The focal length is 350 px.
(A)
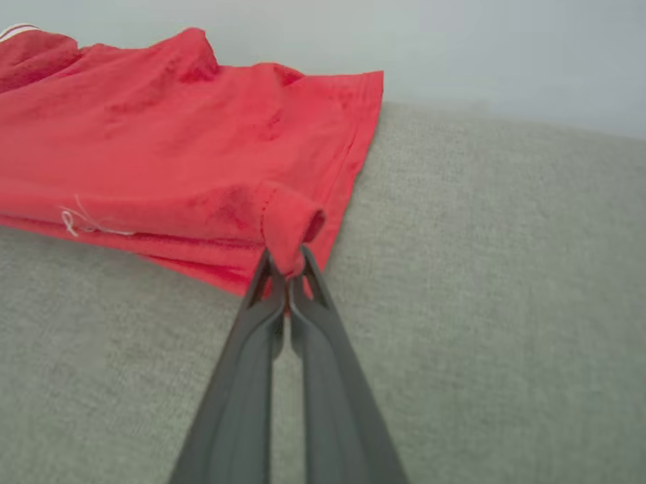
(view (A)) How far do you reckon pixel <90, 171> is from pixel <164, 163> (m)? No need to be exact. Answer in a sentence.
They're about 0.05 metres apart.
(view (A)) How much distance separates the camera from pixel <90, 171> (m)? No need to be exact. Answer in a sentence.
That's 0.22 metres.
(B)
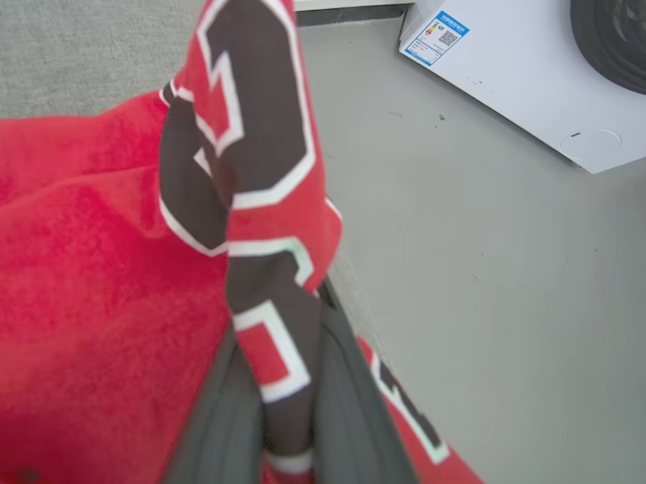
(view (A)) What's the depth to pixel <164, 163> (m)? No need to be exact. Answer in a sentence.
It's about 0.24 metres away.
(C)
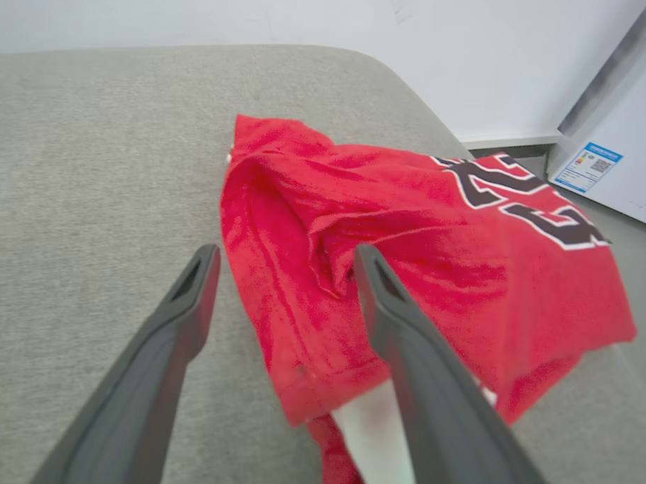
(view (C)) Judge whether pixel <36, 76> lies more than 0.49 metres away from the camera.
No.
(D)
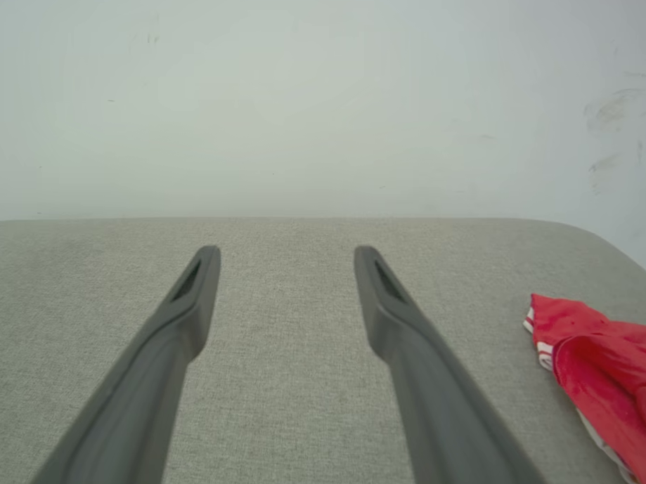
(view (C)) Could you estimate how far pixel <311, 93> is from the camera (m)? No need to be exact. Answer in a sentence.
The camera is 0.29 metres from pixel <311, 93>.
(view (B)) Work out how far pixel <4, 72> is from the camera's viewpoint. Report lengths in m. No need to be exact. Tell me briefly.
0.13 metres.
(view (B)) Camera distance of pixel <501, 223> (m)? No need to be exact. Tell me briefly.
0.66 metres.
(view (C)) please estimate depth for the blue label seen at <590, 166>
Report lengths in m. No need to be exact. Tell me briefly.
0.79 metres, roughly.
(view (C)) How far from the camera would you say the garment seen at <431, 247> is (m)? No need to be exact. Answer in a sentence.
I'd estimate 0.15 metres.
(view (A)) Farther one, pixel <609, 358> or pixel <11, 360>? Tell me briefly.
Probably pixel <609, 358>.
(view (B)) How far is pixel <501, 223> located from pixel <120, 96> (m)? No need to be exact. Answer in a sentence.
I get 0.66 metres.
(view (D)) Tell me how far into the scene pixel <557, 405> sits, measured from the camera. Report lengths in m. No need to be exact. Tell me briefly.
0.26 metres or so.
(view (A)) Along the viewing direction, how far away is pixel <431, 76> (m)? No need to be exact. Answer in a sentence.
Its depth is about 0.42 metres.
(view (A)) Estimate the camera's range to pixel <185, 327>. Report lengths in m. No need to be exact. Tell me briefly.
0.17 metres, roughly.
